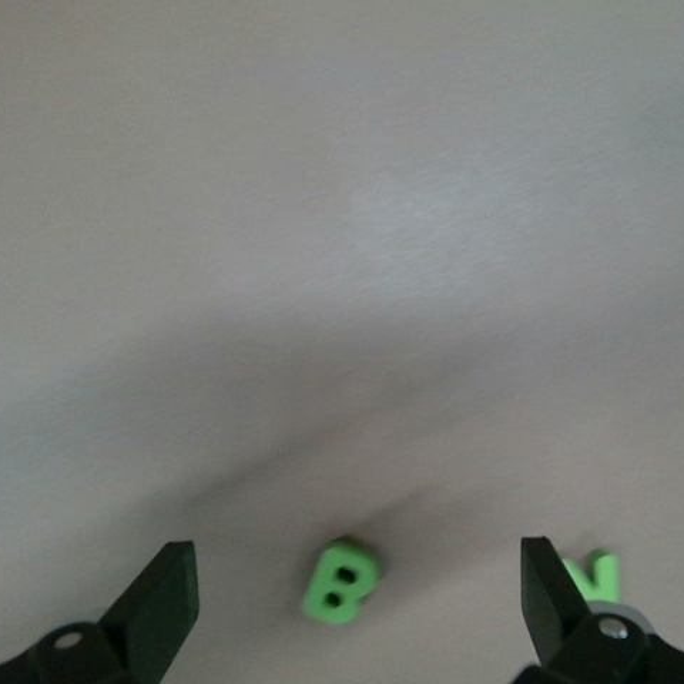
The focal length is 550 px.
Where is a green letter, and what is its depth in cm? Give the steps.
Pixel: (346, 573)
Endpoints: (327, 622), (358, 545)
Size in pixels = √((358 − 327)² + (622 − 545)²) = 83 px
Actual size ≈ 3.4 cm
Depth = focal length × actual size / size in pixels = 550 × 3.4 / 83 = 22.5 cm
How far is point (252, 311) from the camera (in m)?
0.219
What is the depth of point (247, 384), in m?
0.220
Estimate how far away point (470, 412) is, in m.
0.227
